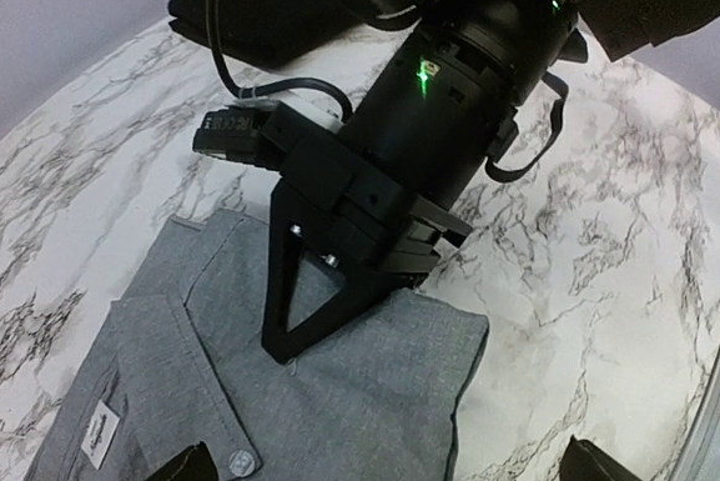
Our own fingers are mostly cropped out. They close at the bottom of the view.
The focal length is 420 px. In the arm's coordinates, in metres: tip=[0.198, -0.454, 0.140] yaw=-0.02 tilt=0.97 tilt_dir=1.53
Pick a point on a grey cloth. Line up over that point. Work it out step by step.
Grey cloth: pixel (333, 445)
Going straight down, the gripper lands at: (385, 477)
Offset right in the picture ≈ -0.022 m
Offset up in the picture ≈ 0.015 m
Picture right, in the arm's axes = (cos(yaw), sin(yaw)) = (cos(-0.02), sin(-0.02)) = (1.000, -0.020)
Picture up, in the arm's axes = (-sin(yaw), cos(yaw)) = (0.020, 1.000)
Move = offset right * picture right + offset up * picture up = -0.022 * (1.000, -0.020) + 0.015 * (0.020, 1.000) = (-0.022, 0.015) m
Goal = tip + move = (0.198, -0.454) + (-0.022, 0.015) = (0.176, -0.439) m
Length of the move = sqrt((-0.022)^2 + 0.015^2) = 0.027 m
Lined up to begin with (within 0.02 m)? 0.027 >= 0.02, so no
